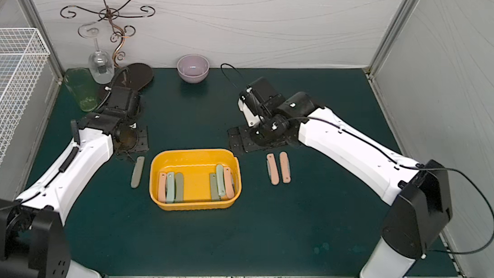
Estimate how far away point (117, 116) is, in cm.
63.9
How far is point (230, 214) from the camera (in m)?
0.895
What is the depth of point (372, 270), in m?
0.624
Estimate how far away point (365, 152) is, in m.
0.511
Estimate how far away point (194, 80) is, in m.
1.162
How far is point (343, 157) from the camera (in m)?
0.536
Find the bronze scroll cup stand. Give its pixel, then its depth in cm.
(130, 77), 119.4 cm
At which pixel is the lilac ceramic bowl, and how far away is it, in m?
(191, 69), 1.207 m
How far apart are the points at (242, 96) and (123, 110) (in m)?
0.248
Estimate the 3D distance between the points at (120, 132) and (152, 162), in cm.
32.7
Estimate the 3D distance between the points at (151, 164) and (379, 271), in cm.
58.0
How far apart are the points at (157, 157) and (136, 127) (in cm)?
17.5
